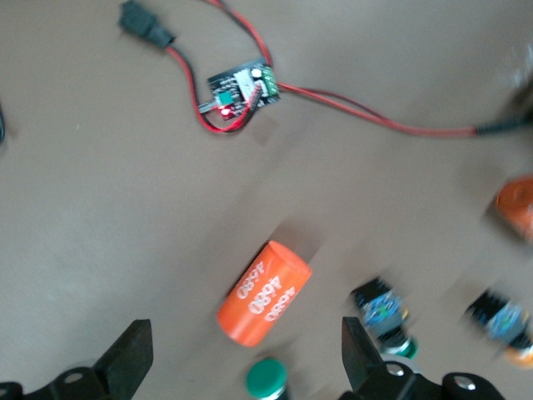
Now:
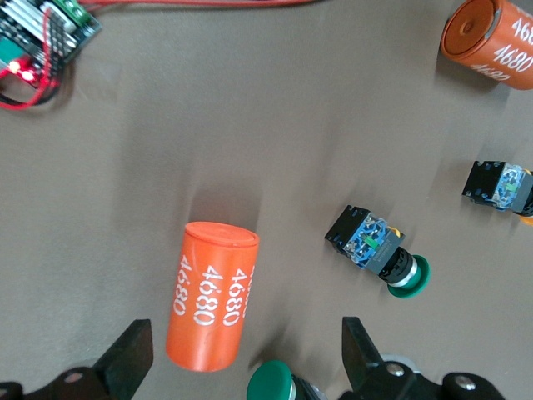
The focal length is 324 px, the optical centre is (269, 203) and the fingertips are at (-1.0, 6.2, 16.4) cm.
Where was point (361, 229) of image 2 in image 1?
[381, 298]
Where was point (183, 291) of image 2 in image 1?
[250, 284]
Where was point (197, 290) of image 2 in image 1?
[261, 288]
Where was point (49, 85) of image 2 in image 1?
[239, 124]
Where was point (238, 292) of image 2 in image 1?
[284, 301]
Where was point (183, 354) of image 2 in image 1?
[229, 323]
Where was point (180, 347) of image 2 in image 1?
[229, 319]
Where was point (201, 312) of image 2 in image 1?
[256, 303]
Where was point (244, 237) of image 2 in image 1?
[303, 267]
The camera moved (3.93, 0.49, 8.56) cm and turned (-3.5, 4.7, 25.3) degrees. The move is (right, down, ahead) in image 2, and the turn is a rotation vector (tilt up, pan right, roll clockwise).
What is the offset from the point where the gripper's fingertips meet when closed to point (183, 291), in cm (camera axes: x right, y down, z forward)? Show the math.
Same point in image 1: (250, 284)
Lens distortion: small
Corrected for the turn = (250, 284) rotated by (3.5, -4.7, -25.3) degrees = (256, 270)
Parallax in x = 256 - 183 = 73 px
Pixels from centre = 256 - 269 = -13 px
Depth = (focal length × move right - pixels from centre × move ahead) / parallax = (324 × 3.93 - (-13) × 8.56) / 73 = (1273.32 - (-111.28)) / 73 = 1384.6 / 73 = 19.0 cm
Right of the camera = (x - centre x) × depth / focal length = (183 - 269) × 19.0 / 324 = -5.0 cm
Down from the camera = (y - centre y) × depth / focal length = (291 - 203) × 19.0 / 324 = 5.2 cm
From the fingertips = (right, down, depth) - fingertips = (-5.0, 5.2, 19.0) - (-1.0, 6.2, 16.4) = (-4.0, -1.0, 2.6) cm
If I closed now, would that point be between the fingertips? no
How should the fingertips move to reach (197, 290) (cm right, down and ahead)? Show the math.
Same point in image 1: (261, 288)
Lens distortion: small
Corrected for the turn = (261, 288) rotated by (3.5, -4.7, -25.3) degrees = (268, 269)
Parallax in x = 268 - 197 = 71 px
Pixels from centre = 268 - 269 = -1 px
Depth = (focal length × move right - pixels from centre × move ahead) / parallax = (324 × 3.93 - (-1) × 8.56) / 71 = (1273.32 - (-8.56)) / 71 = 1281.88 / 71 = 18.1 cm
Right of the camera = (x - centre x) × depth / focal length = (197 - 269) × 18.1 / 324 = -4.0 cm
Down from the camera = (y - centre y) × depth / focal length = (290 - 203) × 18.1 / 324 = 4.9 cm
From the fingertips = (right, down, depth) - fingertips = (-4.0, 4.9, 18.1) - (-1.0, 6.2, 16.4) = (-3.0, -1.3, 1.7) cm
If I closed now, would that point be between the fingertips? no
